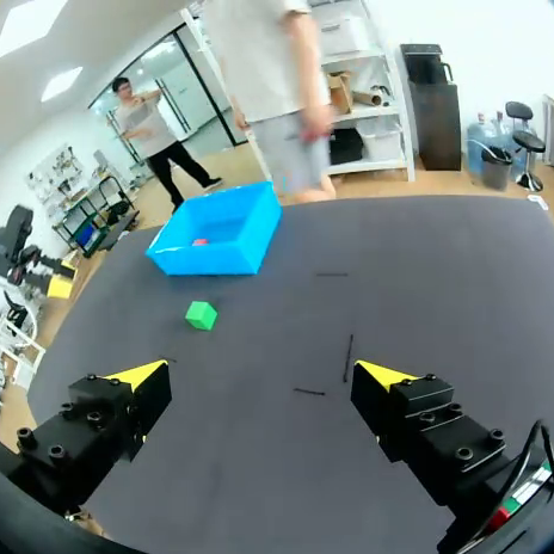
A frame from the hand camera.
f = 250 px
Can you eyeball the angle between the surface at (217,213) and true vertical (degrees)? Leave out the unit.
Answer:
6
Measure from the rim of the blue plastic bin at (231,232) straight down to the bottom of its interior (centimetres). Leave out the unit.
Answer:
7.1
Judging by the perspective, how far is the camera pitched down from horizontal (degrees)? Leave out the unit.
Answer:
45
